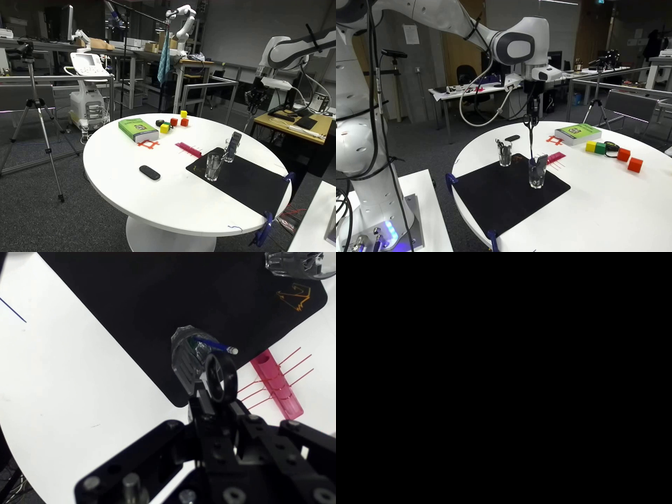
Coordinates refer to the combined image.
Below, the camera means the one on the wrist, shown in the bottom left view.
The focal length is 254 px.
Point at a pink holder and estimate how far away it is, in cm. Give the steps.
Location: (276, 381)
Edge pixels: (268, 391), (286, 380)
Size in the image = sqrt((286 - 268)**2 + (391 - 380)**2) = 21 px
Actual size ~ 4.4 cm
Distance from the camera = focal length * actual size / size in the image = 254 * 4.4 / 21 = 53.2 cm
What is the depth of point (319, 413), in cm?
59.7
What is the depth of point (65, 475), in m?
0.599
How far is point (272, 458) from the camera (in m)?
0.095
